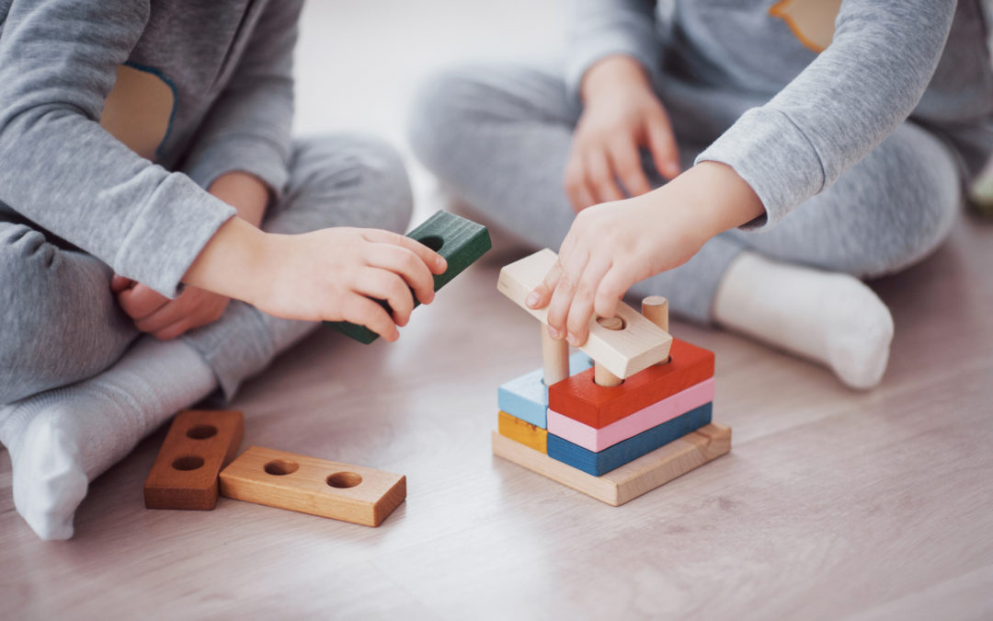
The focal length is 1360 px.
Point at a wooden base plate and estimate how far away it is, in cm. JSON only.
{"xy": [629, 472], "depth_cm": 78.1}
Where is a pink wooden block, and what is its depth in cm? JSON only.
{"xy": [630, 421], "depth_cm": 77.7}
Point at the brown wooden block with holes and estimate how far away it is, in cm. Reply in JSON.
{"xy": [313, 486], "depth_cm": 78.1}
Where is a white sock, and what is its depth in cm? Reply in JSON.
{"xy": [809, 316], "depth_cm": 91.2}
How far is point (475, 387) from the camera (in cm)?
92.2
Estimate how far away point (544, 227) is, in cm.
107.2
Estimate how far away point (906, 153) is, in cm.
94.5
